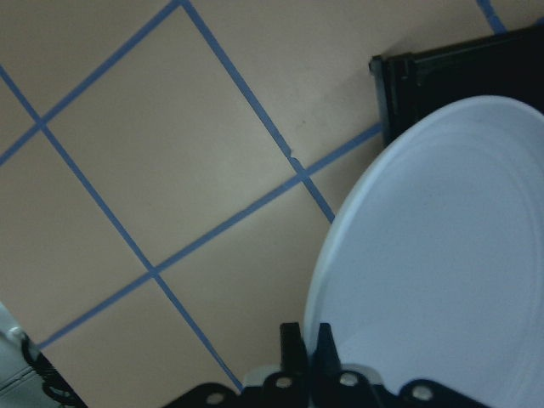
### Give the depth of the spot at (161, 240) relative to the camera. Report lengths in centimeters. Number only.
50.4

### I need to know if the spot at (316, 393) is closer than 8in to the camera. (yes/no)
yes

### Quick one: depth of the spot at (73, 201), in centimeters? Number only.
51.1

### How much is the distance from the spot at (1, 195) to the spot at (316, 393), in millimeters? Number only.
562

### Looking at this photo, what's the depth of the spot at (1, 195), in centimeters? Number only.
52.8

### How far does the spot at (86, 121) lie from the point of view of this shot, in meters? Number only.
0.476

